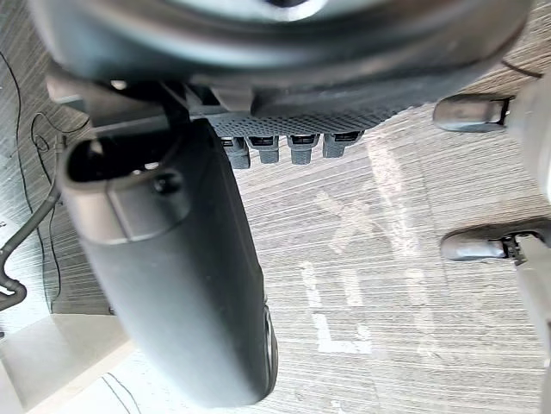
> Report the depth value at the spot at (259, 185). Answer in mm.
approx. 764 millimeters
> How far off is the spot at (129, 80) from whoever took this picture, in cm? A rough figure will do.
approx. 5 centimeters
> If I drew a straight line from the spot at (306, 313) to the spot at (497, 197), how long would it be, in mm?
approx. 564 millimeters
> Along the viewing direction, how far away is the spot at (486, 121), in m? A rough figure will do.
approx. 0.48 meters
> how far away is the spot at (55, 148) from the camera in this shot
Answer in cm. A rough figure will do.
approx. 120 centimeters
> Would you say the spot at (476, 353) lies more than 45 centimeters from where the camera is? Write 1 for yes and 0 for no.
1
